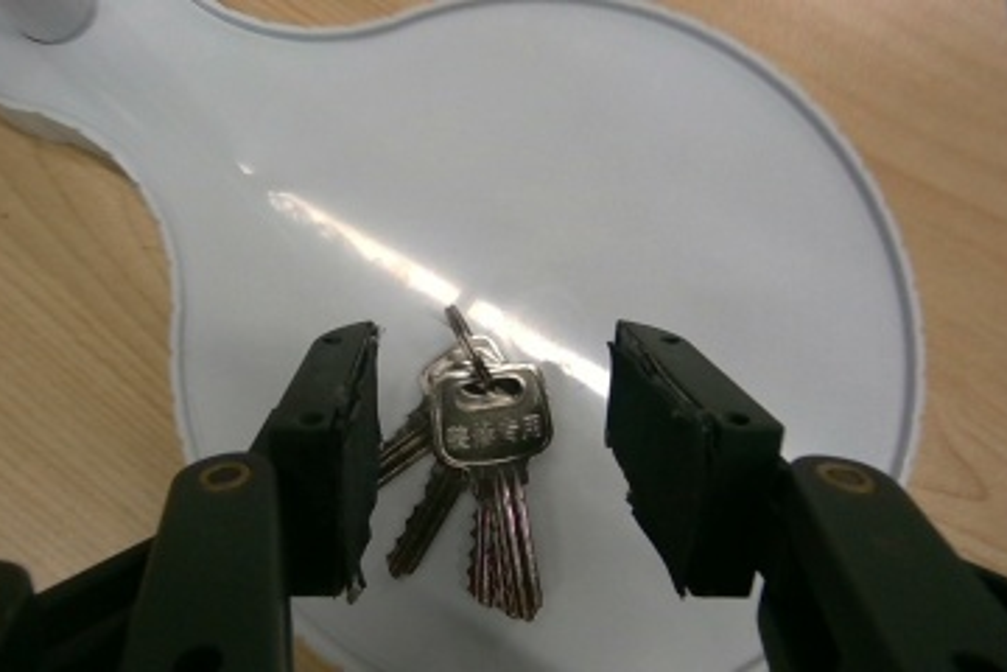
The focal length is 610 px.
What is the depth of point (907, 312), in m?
0.139
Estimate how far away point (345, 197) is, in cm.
14.3
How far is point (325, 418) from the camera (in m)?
0.073
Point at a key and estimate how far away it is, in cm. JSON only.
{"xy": [490, 421], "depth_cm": 12.6}
